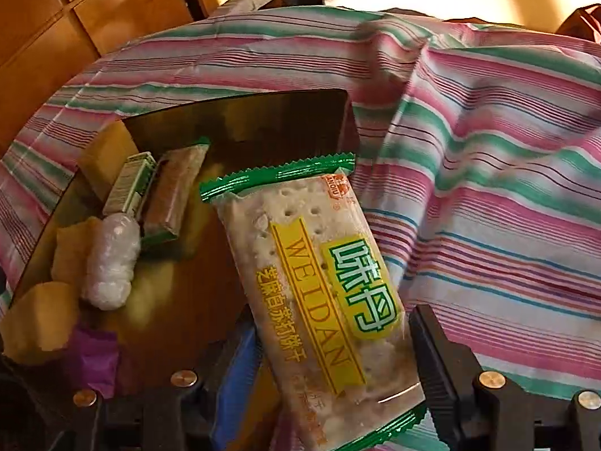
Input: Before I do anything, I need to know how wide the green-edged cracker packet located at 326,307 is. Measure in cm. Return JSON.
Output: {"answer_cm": 4.5}
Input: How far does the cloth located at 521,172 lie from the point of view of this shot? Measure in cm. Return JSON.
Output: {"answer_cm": 23.2}
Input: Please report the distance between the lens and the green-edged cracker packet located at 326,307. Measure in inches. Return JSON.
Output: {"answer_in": 4.1}
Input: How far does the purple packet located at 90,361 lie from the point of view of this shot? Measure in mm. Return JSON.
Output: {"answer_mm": 181}
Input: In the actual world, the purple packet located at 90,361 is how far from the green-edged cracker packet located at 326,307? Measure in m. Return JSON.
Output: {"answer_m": 0.196}
